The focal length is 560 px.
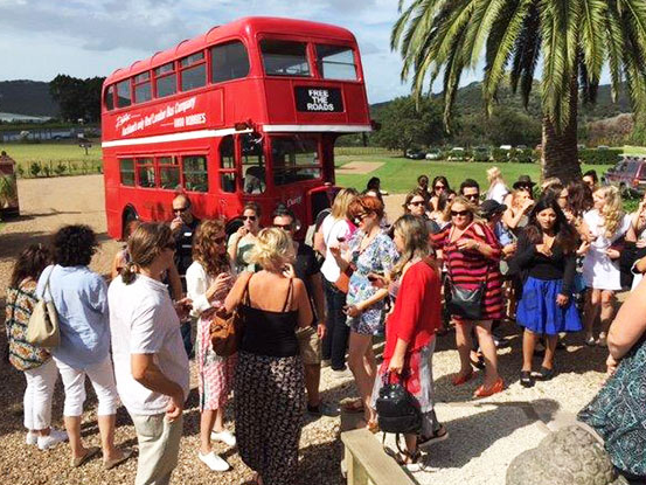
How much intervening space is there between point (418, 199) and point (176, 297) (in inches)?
126

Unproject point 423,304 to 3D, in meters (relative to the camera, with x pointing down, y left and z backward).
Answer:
(0.39, -0.63, -3.55)

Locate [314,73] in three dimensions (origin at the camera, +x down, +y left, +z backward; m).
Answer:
(-2.81, 0.14, -9.38)

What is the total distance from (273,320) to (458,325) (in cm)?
242

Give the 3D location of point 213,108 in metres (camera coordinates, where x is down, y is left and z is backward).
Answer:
(-2.32, 1.90, -9.76)

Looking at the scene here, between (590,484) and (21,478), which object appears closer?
(590,484)

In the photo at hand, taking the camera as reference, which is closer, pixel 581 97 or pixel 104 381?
pixel 104 381

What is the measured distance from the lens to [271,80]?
8905mm

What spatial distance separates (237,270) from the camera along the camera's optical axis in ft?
16.8

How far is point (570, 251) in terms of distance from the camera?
16.8 ft

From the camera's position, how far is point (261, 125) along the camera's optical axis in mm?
8851

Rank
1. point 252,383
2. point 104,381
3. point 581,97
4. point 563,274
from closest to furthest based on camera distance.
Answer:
point 252,383 → point 104,381 → point 563,274 → point 581,97

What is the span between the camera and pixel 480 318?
5.01 m

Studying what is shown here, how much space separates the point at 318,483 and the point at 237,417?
2.94 ft

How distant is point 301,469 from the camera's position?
13.9 feet

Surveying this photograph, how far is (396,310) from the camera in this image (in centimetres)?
362

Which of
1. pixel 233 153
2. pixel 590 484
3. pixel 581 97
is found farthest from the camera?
pixel 581 97

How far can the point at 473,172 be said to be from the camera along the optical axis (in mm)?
41950

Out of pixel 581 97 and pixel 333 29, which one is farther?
pixel 581 97

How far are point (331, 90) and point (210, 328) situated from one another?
21.8ft

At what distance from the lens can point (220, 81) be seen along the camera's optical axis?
9.66 m

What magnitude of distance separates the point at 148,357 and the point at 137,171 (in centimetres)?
1105

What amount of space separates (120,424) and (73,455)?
632mm
